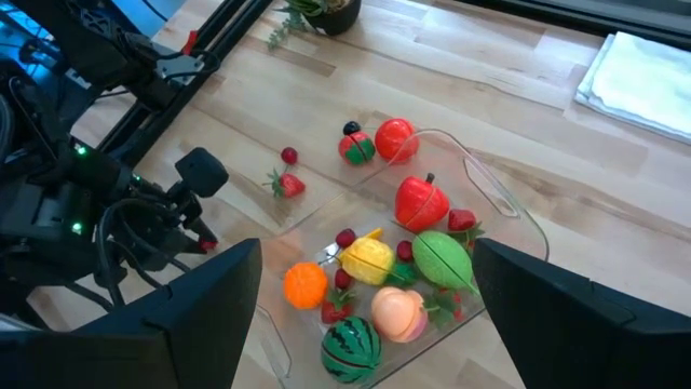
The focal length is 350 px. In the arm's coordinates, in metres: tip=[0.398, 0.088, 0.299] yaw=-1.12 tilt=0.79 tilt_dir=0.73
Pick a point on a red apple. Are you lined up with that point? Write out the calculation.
Red apple: pixel (421, 203)
Going straight down, the gripper lands at: (425, 313)
Error right in the picture ≈ 0.005 m
Error up in the picture ≈ 0.111 m
Picture right, in the arm's axes = (cos(yaw), sin(yaw)) = (cos(-1.12), sin(-1.12)) = (0.436, -0.900)
Picture up, in the arm's axes = (-sin(yaw), cos(yaw)) = (0.900, 0.436)
Move = error right × picture right + error up × picture up = 0.005 × (0.436, -0.900) + 0.111 × (0.900, 0.436) = (0.102, 0.044) m
Target = tip + move = (0.398, 0.088) + (0.102, 0.044) = (0.500, 0.132) m
Length of the move = √(0.102² + 0.044²) = 0.111 m
Lined up (within 0.02 m)? 0.111 ≥ 0.02, so no
